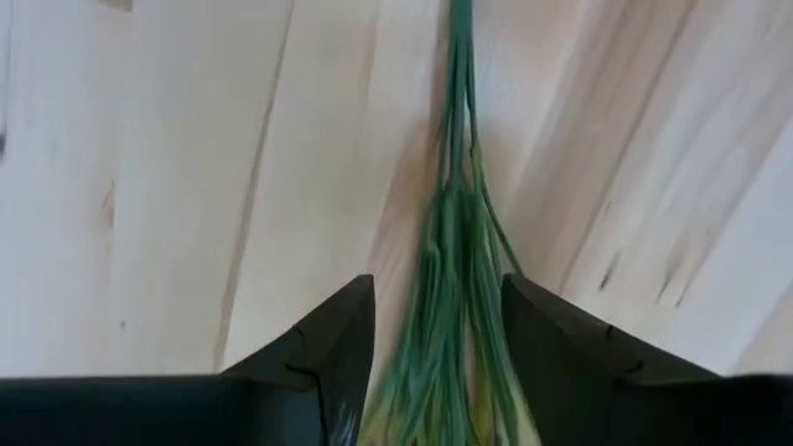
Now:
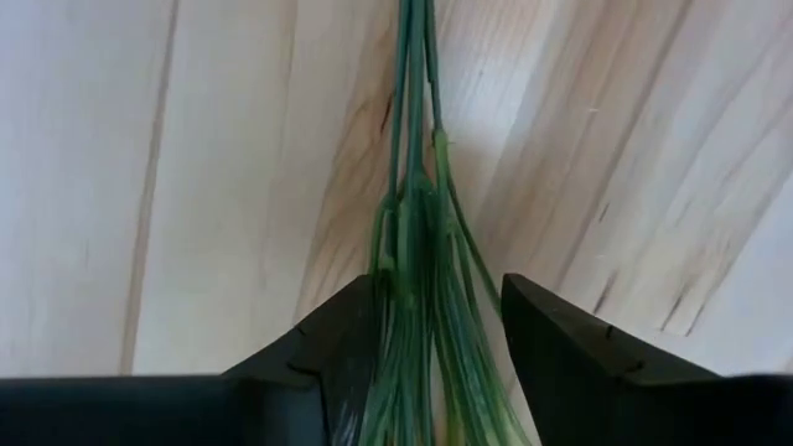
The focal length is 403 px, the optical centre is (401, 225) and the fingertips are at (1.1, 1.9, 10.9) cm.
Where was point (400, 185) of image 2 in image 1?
[445, 187]
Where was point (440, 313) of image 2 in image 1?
[475, 290]
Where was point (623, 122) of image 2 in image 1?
[623, 136]
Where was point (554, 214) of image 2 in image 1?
[568, 209]
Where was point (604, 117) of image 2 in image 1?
[606, 134]
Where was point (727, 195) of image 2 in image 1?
[707, 192]
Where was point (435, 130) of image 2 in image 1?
[472, 146]
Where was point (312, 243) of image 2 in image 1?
[376, 234]
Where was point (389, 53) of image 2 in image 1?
[440, 89]
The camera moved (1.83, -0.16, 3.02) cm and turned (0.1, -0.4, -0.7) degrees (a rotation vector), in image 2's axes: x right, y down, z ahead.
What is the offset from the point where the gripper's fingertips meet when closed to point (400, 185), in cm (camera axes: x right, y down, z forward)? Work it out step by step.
Same point in image 1: (445, 187)
Lens distortion: small
Corrected for the turn = (445, 187) rotated by (-0.1, 0.4, 0.7) degrees = (448, 188)
Parallax in x = 448 - 400 = 48 px
Pixels from centre = 448 - 401 = 47 px
Depth = (focal length * move right - pixels from centre * move ahead) / parallax = (403 * 1.83 - 47 * 3.02) / 48 = (737.49 - 141.94) / 48 = 595.55 / 48 = 12.4 cm
Right of the camera = (x - centre x) * depth / focal length = (400 - 401) * 12.4 / 403 = 0.0 cm
Down from the camera = (y - centre y) * depth / focal length = (185 - 225) * 12.4 / 403 = -1.2 cm
Offset = (right, down, depth) - fingertips = (0.0, -1.2, 12.4) - (1.1, 1.9, 10.9) = (-1.1, -3.1, 1.5) cm
Would closing now pinch that exact spot? no
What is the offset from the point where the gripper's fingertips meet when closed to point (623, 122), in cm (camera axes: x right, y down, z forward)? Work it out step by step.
Same point in image 1: (623, 136)
Lens distortion: small
Corrected for the turn = (623, 136) rotated by (-0.1, 0.4, 0.7) degrees = (628, 139)
Parallax in y = 139 - 122 = 17 px
Pixels from centre = 139 - 225 = -86 px
Depth = (focal length * move down - pixels from centre * move ahead) / parallax = (403 * (-0.16) - (-86) * 3.02) / 17 = (-64.48 - (-259.72)) / 17 = 195.24 / 17 = 11.5 cm
Right of the camera = (x - centre x) * depth / focal length = (623 - 401) * 11.5 / 403 = 6.3 cm
Down from the camera = (y - centre y) * depth / focal length = (122 - 225) * 11.5 / 403 = -2.9 cm
Offset = (right, down, depth) - fingertips = (6.3, -2.9, 11.5) - (1.1, 1.9, 10.9) = (5.2, -4.8, 0.6) cm
Would closing now pinch that exact spot? no
